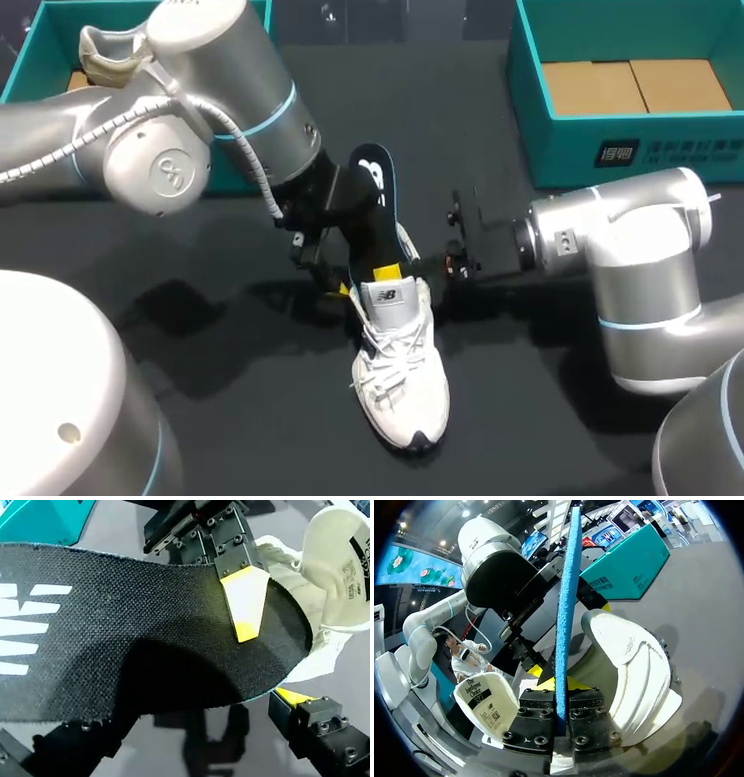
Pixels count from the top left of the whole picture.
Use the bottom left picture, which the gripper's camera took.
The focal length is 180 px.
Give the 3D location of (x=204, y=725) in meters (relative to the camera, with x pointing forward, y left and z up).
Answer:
(0.172, -0.017, -0.091)

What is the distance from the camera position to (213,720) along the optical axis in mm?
172

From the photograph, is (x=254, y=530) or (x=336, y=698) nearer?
(x=336, y=698)

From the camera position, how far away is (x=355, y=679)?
0.518 ft

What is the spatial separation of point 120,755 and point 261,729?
0.532 ft

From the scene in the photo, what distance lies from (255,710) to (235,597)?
137 mm

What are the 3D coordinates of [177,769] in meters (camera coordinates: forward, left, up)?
(0.161, 0.015, -0.144)

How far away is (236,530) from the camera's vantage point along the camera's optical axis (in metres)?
0.083

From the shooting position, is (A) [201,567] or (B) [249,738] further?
(B) [249,738]

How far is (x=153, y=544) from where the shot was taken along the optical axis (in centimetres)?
13.5

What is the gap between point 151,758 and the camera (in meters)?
0.167

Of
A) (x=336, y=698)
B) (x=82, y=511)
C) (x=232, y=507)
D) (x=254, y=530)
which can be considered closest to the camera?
(x=232, y=507)

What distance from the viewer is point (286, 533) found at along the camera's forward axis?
231 millimetres

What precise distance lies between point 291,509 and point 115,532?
0.349 meters

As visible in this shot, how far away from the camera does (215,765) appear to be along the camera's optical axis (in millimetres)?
158

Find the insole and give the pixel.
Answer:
(117,635)

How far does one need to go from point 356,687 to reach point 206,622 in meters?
0.243

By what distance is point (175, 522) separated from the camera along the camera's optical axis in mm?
110
